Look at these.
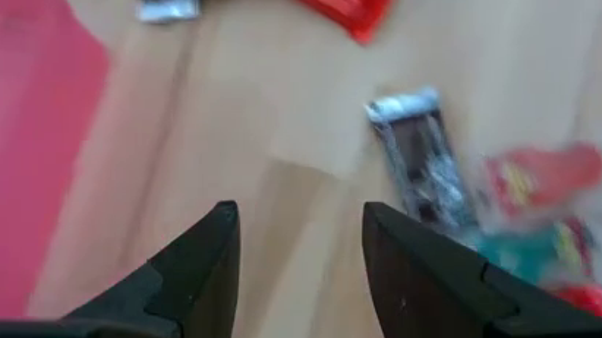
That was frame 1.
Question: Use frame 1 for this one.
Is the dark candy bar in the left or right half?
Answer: right

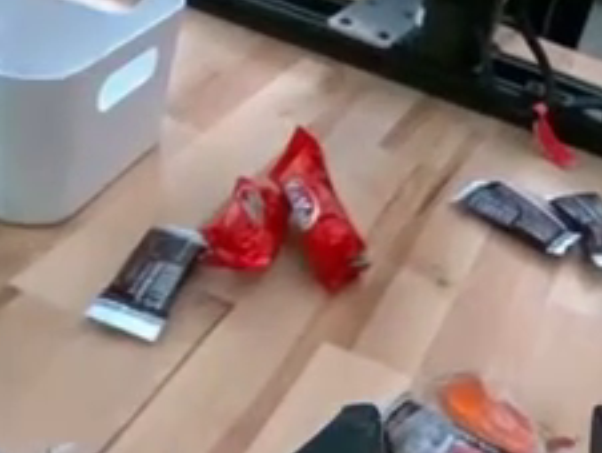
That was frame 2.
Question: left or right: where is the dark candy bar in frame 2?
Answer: left

